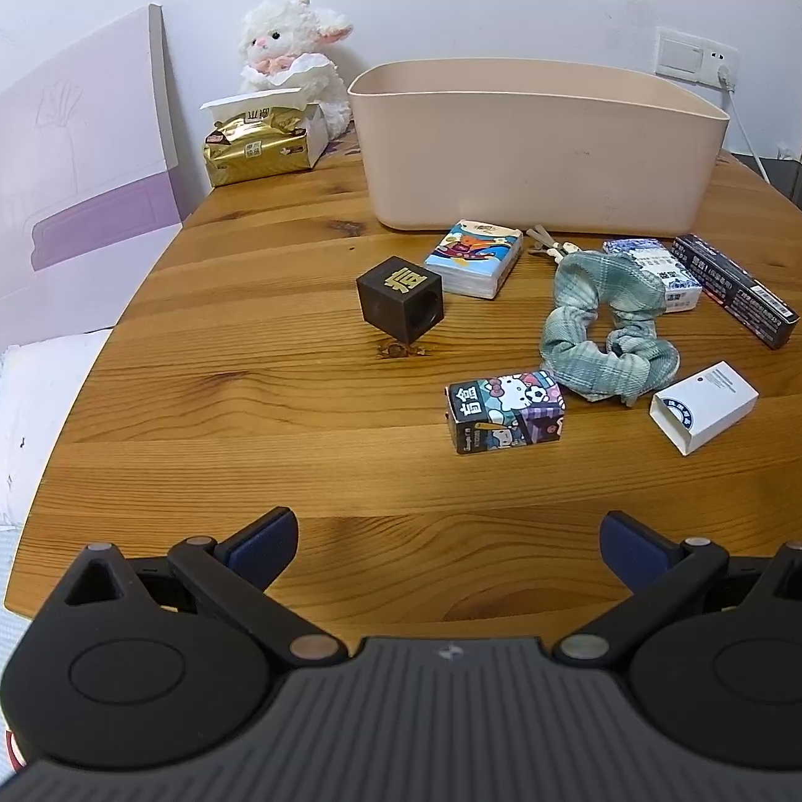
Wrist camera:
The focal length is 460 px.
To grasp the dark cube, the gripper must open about 5 cm.
